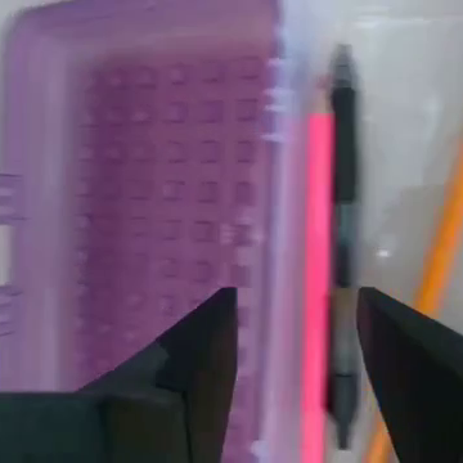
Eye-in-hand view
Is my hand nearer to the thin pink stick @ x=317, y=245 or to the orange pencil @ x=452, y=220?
Pretty sure it's the thin pink stick.
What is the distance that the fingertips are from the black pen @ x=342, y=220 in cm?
About 4.1 centimetres.
